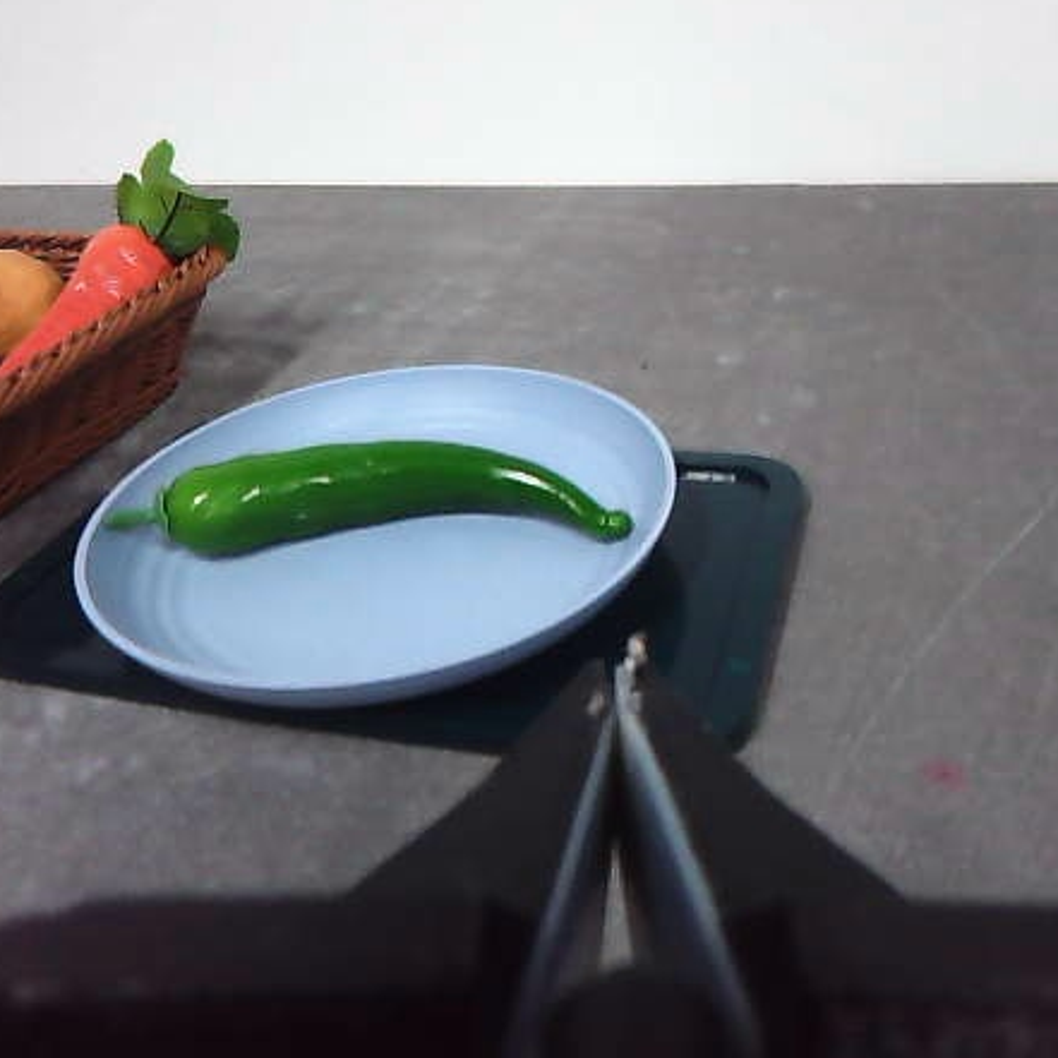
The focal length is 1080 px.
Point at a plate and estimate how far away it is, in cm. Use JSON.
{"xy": [413, 605], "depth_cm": 35.8}
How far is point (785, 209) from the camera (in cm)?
68.6
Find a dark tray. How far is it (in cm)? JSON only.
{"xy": [706, 598], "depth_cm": 35.4}
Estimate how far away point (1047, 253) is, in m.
0.589
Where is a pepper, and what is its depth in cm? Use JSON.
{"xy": [265, 497], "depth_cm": 37.8}
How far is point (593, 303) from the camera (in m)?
0.580
